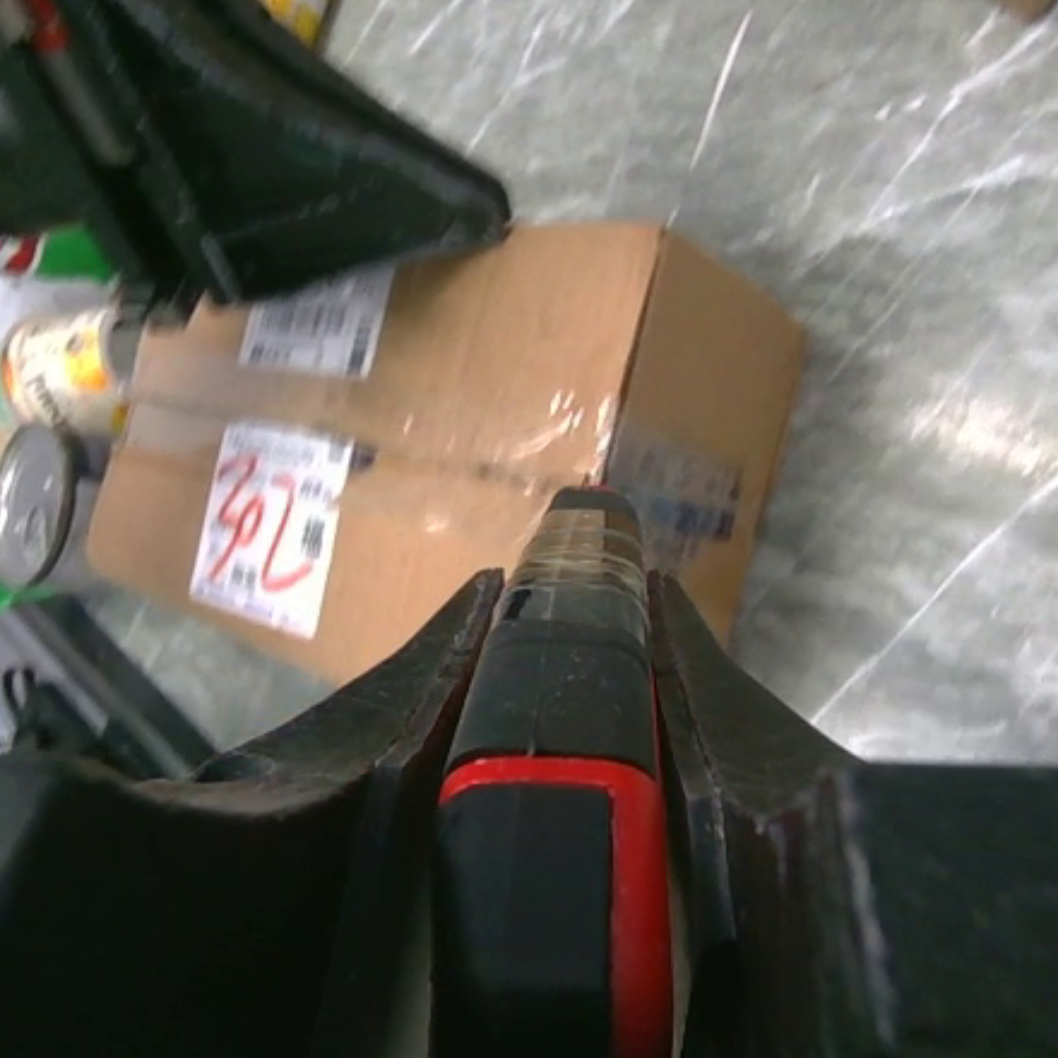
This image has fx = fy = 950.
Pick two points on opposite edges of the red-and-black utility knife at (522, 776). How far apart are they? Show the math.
True size ≈ 1.8 cm
Opposite edges: (446, 776), (657, 776)
Size in pixels = 657 − 446 = 211 px
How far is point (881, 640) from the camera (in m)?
0.289
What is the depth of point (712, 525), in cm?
28.9
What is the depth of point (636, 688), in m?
0.095
